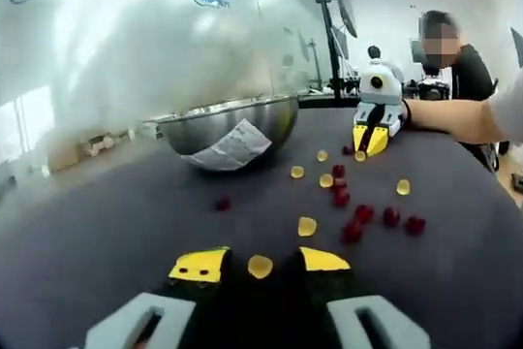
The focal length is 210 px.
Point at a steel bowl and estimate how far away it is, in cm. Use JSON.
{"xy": [226, 136], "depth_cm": 20.5}
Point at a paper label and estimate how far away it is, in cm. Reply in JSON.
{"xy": [245, 142], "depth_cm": 21.6}
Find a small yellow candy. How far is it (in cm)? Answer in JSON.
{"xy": [307, 225], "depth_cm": 15.3}
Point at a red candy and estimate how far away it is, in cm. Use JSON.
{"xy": [363, 213], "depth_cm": 14.5}
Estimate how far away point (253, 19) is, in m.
0.942
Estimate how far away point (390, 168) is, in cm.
22.2
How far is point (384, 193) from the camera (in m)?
0.178
